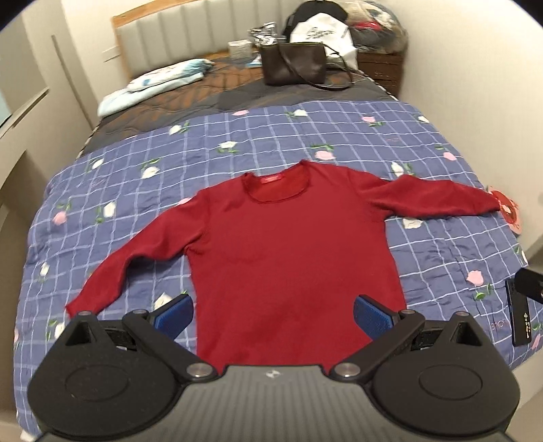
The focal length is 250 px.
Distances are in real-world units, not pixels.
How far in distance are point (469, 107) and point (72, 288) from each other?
2072 millimetres

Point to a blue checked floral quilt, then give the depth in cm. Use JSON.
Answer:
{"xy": [305, 133], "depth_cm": 70.2}

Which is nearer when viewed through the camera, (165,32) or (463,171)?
(463,171)

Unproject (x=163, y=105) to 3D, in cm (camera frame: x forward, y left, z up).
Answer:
(100.4, 52.3, 62.0)

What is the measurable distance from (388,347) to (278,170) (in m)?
0.58

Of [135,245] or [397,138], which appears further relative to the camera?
[397,138]

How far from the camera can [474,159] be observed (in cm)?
118.6

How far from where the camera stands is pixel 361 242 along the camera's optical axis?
48.3cm

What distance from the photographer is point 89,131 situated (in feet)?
4.86

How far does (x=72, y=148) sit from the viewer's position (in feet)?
4.19

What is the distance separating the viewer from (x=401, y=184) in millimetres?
555

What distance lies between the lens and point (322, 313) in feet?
1.34

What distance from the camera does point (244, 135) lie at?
714 mm

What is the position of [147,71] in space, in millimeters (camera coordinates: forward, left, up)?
(1332, 890, 1152)

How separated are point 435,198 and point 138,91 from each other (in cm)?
145.4

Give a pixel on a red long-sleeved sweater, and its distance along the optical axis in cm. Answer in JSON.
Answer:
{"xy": [288, 245], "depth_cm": 49.5}

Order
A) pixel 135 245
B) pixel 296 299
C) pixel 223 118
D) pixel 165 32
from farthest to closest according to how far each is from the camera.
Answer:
1. pixel 165 32
2. pixel 223 118
3. pixel 135 245
4. pixel 296 299

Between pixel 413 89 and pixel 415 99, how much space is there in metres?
0.09

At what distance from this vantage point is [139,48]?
1178 millimetres
